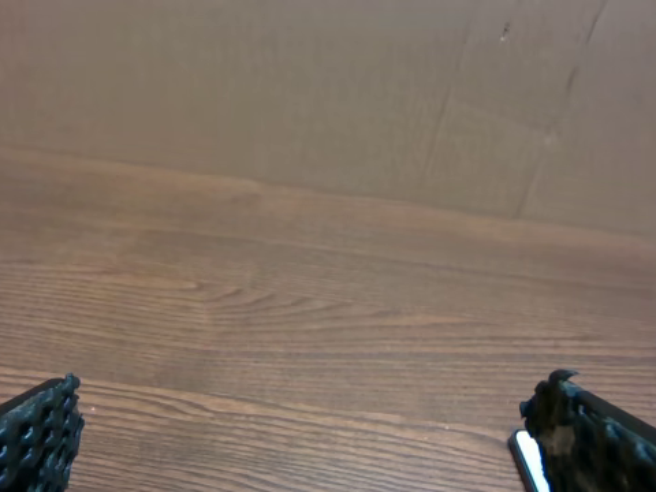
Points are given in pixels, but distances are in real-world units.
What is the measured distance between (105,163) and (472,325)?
1.651ft

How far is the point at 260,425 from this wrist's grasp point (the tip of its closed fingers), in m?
0.208

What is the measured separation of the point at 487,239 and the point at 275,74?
33.7 cm

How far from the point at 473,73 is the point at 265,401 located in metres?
0.469

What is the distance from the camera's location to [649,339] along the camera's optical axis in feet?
1.450

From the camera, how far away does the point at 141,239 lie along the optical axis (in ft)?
1.451

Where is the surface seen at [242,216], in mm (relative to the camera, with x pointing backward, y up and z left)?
(-518, 35, 101)

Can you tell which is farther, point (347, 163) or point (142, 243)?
point (347, 163)

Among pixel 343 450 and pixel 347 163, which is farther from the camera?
pixel 347 163

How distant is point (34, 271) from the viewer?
1.217 ft

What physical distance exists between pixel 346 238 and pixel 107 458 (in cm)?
33.6

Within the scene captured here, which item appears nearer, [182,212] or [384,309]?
[384,309]

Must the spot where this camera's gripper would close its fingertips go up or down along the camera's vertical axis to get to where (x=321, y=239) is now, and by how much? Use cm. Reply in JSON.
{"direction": "up", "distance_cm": 4.1}

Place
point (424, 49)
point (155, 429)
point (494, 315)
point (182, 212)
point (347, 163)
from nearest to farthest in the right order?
1. point (155, 429)
2. point (494, 315)
3. point (182, 212)
4. point (424, 49)
5. point (347, 163)

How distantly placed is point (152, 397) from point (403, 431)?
169mm

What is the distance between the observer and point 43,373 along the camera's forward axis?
0.283m

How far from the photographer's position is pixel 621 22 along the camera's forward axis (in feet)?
1.778

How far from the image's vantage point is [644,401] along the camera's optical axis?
0.368 m

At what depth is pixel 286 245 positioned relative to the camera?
18.87 inches

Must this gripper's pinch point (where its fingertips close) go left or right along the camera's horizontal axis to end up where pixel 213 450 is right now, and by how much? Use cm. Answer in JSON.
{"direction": "left", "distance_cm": 6.0}

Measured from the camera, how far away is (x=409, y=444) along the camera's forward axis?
292 mm

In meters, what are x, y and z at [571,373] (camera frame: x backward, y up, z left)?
(-0.377, -0.104, -0.198)

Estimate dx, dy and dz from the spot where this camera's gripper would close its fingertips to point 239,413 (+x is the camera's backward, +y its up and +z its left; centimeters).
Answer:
(-19.3, -7.6, 5.0)

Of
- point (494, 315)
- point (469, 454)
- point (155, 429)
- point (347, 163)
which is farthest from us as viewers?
point (347, 163)

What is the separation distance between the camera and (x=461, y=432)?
309 mm

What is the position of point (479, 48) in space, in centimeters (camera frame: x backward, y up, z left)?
(-55.0, 23.9, -18.1)

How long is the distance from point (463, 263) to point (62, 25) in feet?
1.834
